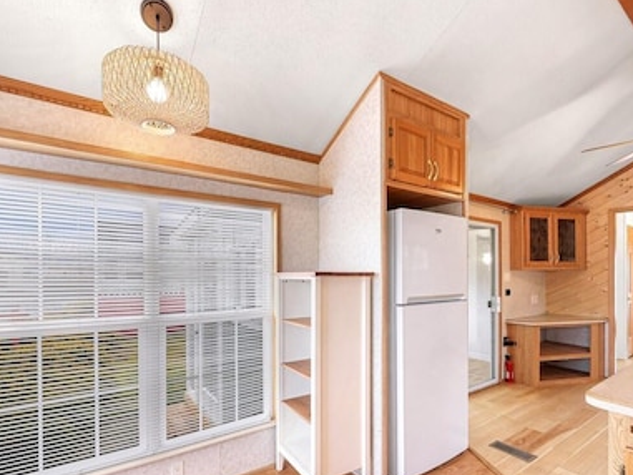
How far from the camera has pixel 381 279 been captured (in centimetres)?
215

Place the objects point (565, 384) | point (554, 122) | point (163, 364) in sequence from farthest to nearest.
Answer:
point (565, 384), point (554, 122), point (163, 364)

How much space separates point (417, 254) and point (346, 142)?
3.04ft

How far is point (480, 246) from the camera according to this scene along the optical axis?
168 inches

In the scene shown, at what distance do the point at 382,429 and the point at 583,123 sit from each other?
10.7 ft

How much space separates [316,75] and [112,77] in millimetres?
1148

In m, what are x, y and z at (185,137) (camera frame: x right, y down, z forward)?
(-0.77, -0.57, 2.34)

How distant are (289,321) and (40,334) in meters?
1.28

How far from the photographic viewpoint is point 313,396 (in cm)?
191

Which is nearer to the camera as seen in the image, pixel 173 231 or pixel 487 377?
pixel 173 231

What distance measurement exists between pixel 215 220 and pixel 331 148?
995 mm

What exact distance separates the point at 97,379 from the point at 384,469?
1.75 meters

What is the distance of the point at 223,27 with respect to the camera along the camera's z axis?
190 centimetres

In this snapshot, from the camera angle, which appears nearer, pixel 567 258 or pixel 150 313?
pixel 150 313

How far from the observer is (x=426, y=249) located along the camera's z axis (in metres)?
2.32

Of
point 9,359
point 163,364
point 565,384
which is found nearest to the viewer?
point 9,359

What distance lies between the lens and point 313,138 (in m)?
2.67

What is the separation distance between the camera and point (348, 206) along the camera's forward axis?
248cm

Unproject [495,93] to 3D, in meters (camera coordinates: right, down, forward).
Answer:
(1.29, -0.98, 2.61)

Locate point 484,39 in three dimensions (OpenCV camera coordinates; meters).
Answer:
(0.99, -1.12, 2.19)

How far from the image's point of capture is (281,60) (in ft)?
6.97

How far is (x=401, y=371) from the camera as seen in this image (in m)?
2.14

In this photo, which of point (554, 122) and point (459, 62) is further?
point (554, 122)
